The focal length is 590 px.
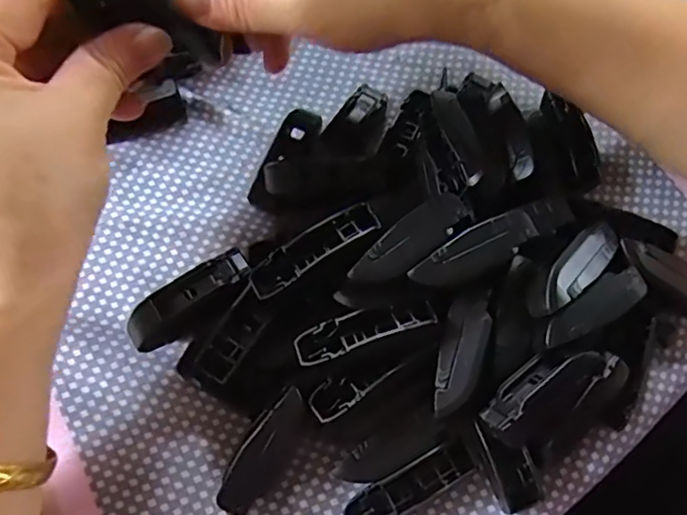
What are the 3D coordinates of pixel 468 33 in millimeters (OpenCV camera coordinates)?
(47, -85, 222)

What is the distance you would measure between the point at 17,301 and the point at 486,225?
0.17 meters

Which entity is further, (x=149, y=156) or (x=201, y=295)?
(x=149, y=156)

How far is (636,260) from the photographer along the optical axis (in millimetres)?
251

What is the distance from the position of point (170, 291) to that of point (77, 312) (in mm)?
58

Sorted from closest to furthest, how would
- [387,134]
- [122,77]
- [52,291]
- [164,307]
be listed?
[52,291] < [122,77] < [164,307] < [387,134]

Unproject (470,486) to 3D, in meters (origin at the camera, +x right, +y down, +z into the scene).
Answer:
(0.054, 0.097, 0.247)

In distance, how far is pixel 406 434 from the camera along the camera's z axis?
241mm

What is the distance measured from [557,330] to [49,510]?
214mm

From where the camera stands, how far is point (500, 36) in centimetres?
22.5

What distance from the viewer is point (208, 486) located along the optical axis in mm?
248

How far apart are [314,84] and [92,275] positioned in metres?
0.15

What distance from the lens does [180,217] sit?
0.29 metres

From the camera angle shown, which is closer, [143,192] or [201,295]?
[201,295]

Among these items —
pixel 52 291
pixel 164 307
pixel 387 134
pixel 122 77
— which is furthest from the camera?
pixel 387 134

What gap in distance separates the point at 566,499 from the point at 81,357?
216 millimetres

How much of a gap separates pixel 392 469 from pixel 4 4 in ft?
0.70

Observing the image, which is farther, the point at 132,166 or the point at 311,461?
the point at 132,166

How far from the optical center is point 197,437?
256mm

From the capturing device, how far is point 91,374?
0.861ft

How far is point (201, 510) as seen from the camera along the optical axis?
0.24 m

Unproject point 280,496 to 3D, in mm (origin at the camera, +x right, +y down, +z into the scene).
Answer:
(-26, 99, 248)

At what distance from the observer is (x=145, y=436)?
0.837ft
